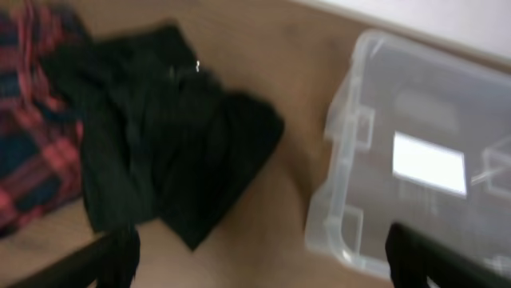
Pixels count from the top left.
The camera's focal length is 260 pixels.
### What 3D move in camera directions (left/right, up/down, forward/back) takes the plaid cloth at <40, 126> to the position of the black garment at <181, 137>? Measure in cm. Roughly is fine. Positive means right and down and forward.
[17, 1, -1]

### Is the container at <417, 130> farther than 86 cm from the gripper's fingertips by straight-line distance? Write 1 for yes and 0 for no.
0

